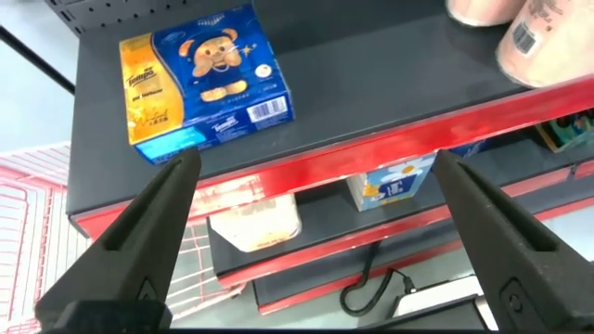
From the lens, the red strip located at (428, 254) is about 108.4 centimetres away.
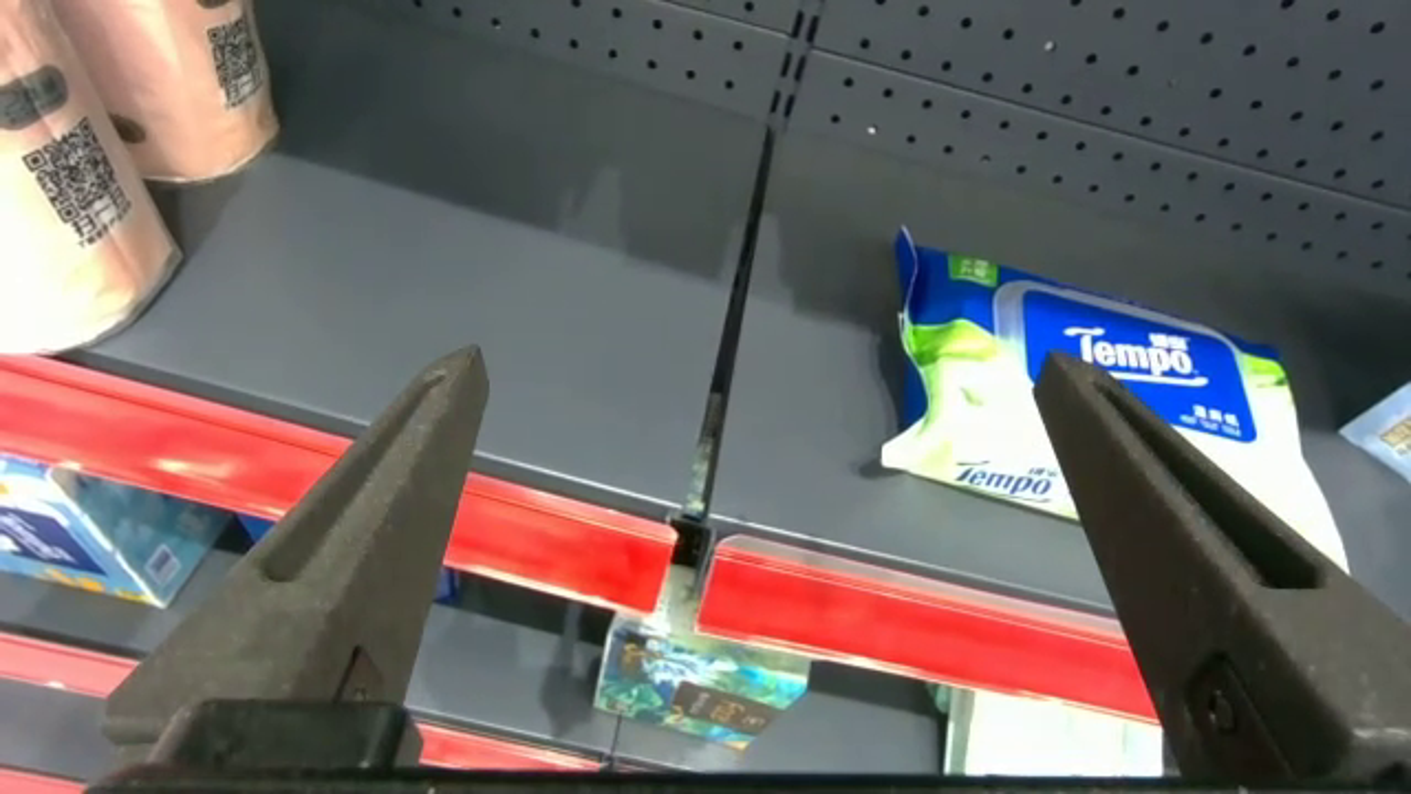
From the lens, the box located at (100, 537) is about 51.0 centimetres away.
